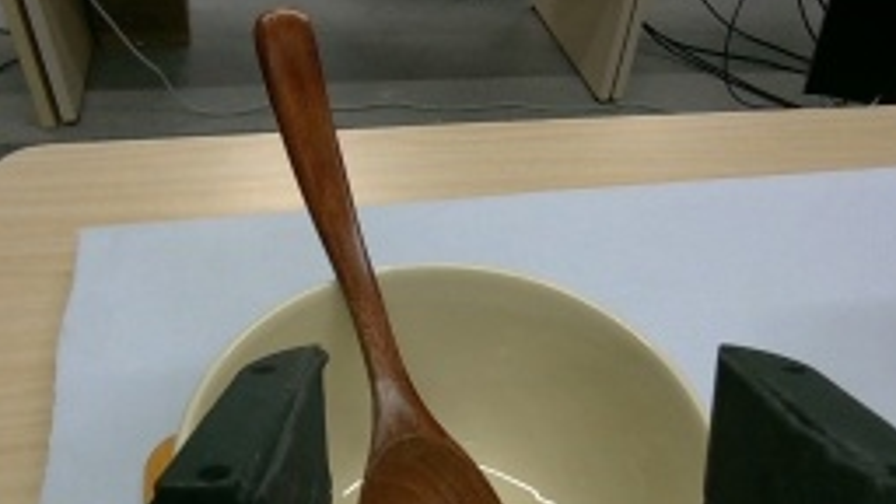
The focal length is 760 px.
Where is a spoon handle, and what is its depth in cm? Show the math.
Location: (285, 29)
Edge pixels: (275, 10), (396, 416)
Span in the image = √((396 - 275)² + (416 - 10)²) = 424 px
Real span ≈ 11.1 cm
Depth = focal length · real span / span in the image = 760 · 11.1 / 424 = 19.9 cm
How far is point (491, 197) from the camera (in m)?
0.349
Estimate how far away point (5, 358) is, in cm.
28.6
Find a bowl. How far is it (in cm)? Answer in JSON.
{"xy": [558, 397], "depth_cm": 21.4}
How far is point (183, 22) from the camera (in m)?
1.802
